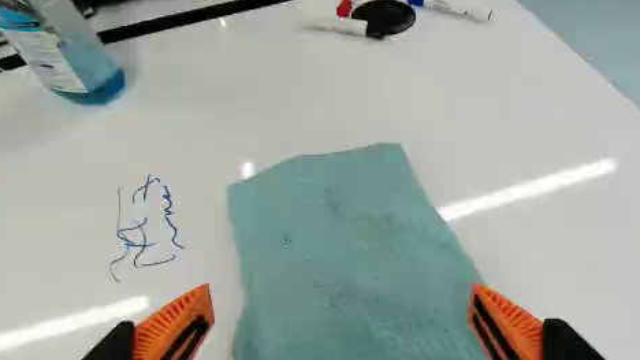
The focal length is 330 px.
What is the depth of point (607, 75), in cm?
149.2
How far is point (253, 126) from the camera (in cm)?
36.7
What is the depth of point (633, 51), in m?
1.57
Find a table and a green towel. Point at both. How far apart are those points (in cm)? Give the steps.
Table: at (10, 219), depth ≈ 31.9 cm
Green towel: at (345, 344), depth ≈ 22.4 cm
Difference in the image plane ≈ 34.3 cm
Depth difference = 31.9 - 22.4 = 9.5 cm
Straight-line distance = √(difference in the image plane² + depth difference²) = √(34.3² + 9.5²) = 35.6 cm
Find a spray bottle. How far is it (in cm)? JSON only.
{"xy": [66, 36], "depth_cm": 33.1}
